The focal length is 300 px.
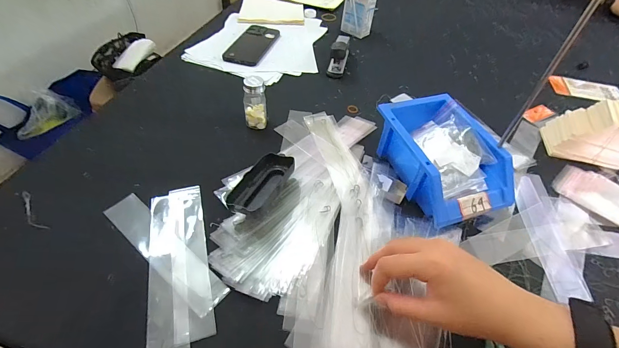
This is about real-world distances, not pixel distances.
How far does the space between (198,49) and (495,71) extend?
2.145 ft

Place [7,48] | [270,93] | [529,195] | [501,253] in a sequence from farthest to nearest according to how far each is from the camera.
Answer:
[7,48] → [270,93] → [529,195] → [501,253]

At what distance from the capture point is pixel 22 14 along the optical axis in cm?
93.4

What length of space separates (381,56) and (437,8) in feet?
1.170

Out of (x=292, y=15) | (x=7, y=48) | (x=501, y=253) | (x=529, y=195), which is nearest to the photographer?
(x=501, y=253)

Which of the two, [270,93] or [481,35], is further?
[481,35]

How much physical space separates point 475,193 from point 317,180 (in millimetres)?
207

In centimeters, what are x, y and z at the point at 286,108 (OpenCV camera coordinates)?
(-4.2, -11.9, 54.3)

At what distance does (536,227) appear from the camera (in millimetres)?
413

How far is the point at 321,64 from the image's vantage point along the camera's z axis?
2.109 ft

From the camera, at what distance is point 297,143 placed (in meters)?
0.475

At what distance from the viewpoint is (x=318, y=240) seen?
370 mm

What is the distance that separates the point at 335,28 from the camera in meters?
0.756

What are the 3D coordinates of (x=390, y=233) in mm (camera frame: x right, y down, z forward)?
(103, 76, 383)

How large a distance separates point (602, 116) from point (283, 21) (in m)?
0.663

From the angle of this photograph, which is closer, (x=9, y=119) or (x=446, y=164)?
(x=446, y=164)

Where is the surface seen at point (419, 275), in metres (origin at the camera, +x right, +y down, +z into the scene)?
(0.099, 0.091, 0.271)

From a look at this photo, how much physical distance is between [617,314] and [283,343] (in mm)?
378

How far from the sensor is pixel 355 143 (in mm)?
483

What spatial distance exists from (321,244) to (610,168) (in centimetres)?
51.4

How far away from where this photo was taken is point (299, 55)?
25.74 inches

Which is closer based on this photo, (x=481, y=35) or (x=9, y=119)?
(x=481, y=35)

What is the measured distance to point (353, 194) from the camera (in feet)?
1.347
